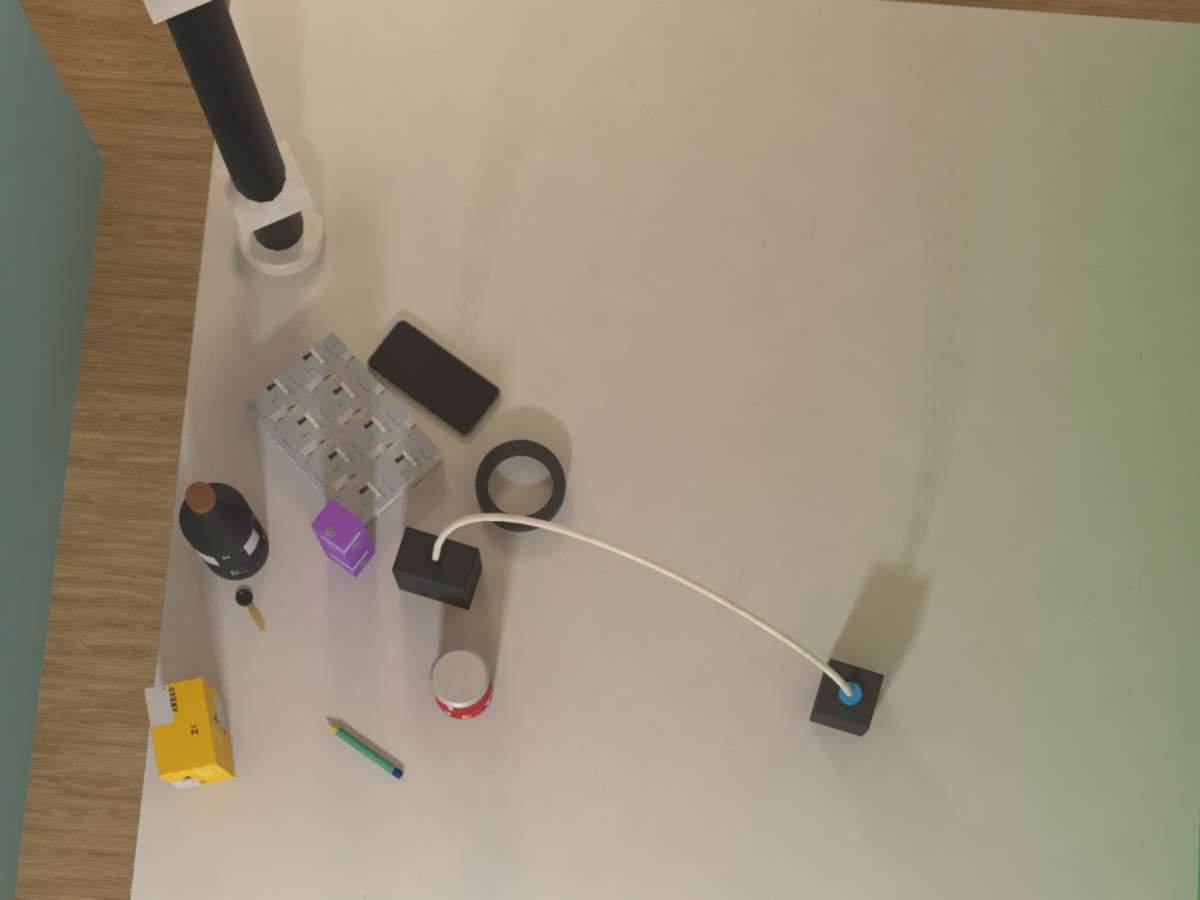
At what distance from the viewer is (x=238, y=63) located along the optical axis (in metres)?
2.566

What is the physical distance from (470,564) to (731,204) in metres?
0.561

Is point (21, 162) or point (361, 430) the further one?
point (21, 162)

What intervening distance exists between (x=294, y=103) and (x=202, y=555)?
1.943ft

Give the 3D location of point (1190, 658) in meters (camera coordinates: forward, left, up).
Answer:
(2.953, -0.675, -0.238)

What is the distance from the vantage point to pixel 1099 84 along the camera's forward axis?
310.3 cm

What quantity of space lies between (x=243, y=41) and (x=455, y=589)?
74.8 cm

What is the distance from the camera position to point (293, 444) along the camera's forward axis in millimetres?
2962

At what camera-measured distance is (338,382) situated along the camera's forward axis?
117.24 inches

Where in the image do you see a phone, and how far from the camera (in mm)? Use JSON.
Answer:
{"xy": [433, 378], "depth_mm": 3007}

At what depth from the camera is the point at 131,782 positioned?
377.6 centimetres

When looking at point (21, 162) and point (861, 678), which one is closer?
point (861, 678)

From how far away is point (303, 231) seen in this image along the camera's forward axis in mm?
3016

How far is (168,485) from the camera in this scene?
152.45 inches

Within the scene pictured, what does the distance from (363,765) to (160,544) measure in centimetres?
103.6

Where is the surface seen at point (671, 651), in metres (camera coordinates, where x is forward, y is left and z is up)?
(2.949, -0.082, -0.230)

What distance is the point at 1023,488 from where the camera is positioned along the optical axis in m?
2.994

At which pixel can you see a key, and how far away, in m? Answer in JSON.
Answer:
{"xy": [247, 602], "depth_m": 2.952}
